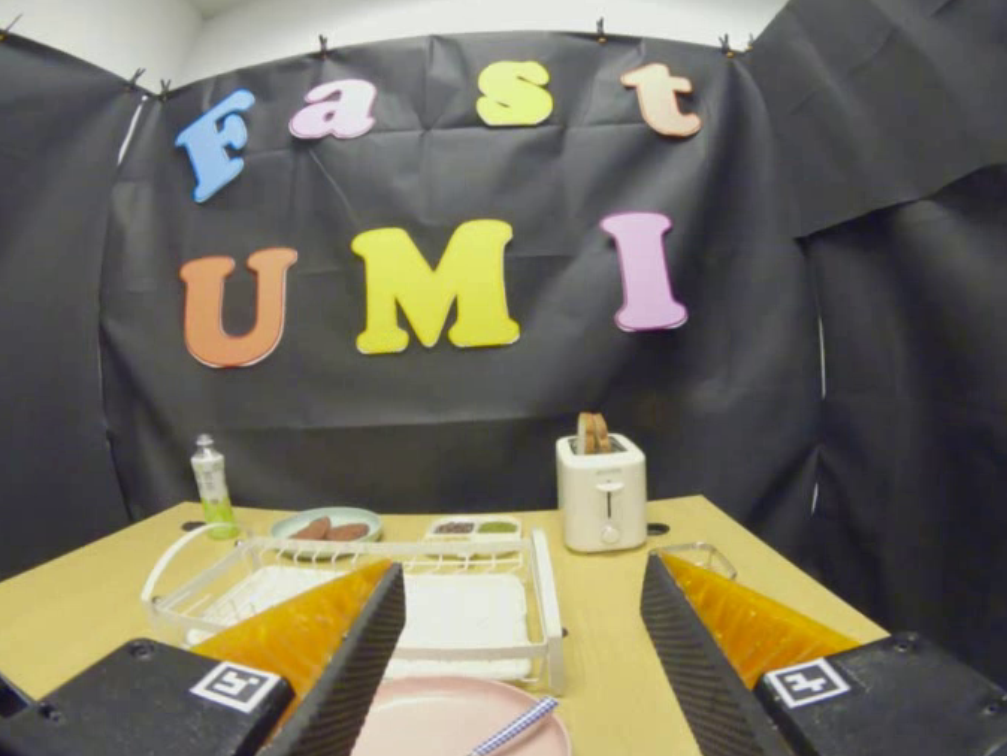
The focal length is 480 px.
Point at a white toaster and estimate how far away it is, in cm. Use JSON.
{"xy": [602, 490], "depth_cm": 65.3}
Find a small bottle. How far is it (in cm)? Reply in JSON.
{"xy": [209, 486], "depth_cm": 67.6}
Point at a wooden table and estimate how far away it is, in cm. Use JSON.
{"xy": [625, 710], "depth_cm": 29.8}
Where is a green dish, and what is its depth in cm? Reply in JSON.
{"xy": [326, 525], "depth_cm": 77.7}
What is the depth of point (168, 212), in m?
0.901
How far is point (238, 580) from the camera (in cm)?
51.8
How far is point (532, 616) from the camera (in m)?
0.478
